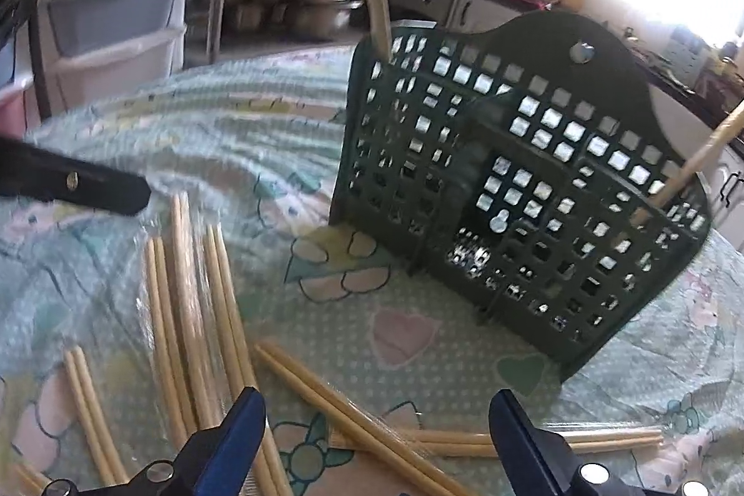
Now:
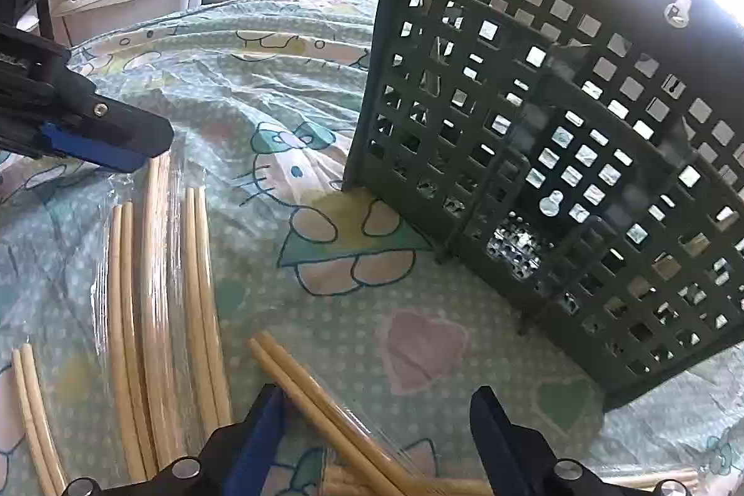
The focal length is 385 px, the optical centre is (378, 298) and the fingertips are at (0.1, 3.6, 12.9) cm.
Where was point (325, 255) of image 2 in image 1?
[320, 272]
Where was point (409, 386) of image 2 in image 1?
[392, 363]
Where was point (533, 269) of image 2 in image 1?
[481, 269]
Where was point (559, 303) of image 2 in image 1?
[506, 294]
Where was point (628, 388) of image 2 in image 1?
[577, 357]
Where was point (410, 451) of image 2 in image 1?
[397, 410]
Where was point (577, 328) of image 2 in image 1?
[525, 312]
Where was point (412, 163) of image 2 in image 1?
[383, 198]
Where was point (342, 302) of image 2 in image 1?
[336, 305]
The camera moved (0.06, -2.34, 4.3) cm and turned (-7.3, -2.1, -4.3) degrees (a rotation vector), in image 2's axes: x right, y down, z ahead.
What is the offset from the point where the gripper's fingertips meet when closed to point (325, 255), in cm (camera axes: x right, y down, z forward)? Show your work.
Same point in image 1: (320, 272)
Lens distortion: small
Without the rotation = (320, 272) rotated by (7.3, 2.1, 4.3) degrees = (337, 218)
Shift in y = 218 - 255 = -37 px
Pixels from centre = 218 - 298 = -80 px
Depth = (focal length * move down - pixels from centre * move ahead) / shift = (385 * (-2.34) - (-80) * 4.3) / (-37) = (-900.9 - (-344)) / (-37) = -556.9 / (-37) = 15.1 cm
Right of the camera = (x - centre x) * depth / focal length = (325 - 378) * 15.1 / 385 = -2.1 cm
Down from the camera = (y - centre y) * depth / focal length = (255 - 298) * 15.1 / 385 = -1.7 cm
Offset = (right, down, depth) - fingertips = (-2.1, -1.7, 15.1) - (0.1, 3.6, 12.9) = (-2.2, -5.3, 2.2) cm
Is that point where the fingertips would close? no
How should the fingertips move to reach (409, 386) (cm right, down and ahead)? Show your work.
Same point in image 1: (392, 363)
Lens distortion: small
Without the rotation = (392, 363) rotated by (7.3, 2.1, 4.3) degrees = (403, 315)
Shift in y = 315 - 386 = -71 px
Pixels from centre = 315 - 298 = 17 px
Depth = (focal length * move down - pixels from centre * move ahead) / shift = (385 * (-2.34) - 17 * 4.3) / (-71) = (-900.9 - 73.1) / (-71) = -974 / (-71) = 13.7 cm
Right of the camera = (x - centre x) * depth / focal length = (409 - 378) * 13.7 / 385 = 1.1 cm
Down from the camera = (y - centre y) * depth / focal length = (386 - 298) * 13.7 / 385 = 3.1 cm
Offset = (right, down, depth) - fingertips = (1.1, 3.1, 13.7) - (0.1, 3.6, 12.9) = (1.0, -0.5, 0.8) cm
Is that point where the fingertips would close? maybe
